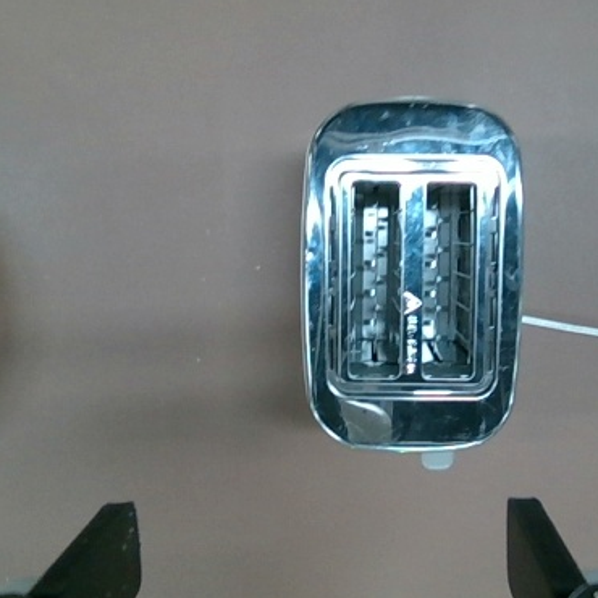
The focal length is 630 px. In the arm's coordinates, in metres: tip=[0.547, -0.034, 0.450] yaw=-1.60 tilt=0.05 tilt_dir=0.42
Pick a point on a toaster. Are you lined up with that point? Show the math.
Toaster: at (414, 298)
Where the gripper would land: (355, 339)
Offset right in the image ≈ 0.042 m
Offset up in the image ≈ 0.030 m
Image right, in the arm's axes = (cos(yaw), sin(yaw)) = (cos(-1.60), sin(-1.60)) = (-0.029, -1.000)
Image up, in the arm's axes = (-sin(yaw), cos(yaw)) = (1.000, -0.029)
Move = offset right × image right + offset up × image up = 0.042 × (-0.029, -1.000) + 0.030 × (1.000, -0.029) = (0.029, -0.043) m
New position = tip + move = (0.547, -0.034) + (0.029, -0.043) = (0.576, -0.077) m
Length of the move = √(0.029² + (-0.043)²) = 0.052 m
Lined up (within 0.02 m)? 0.052 ≥ 0.02, so no
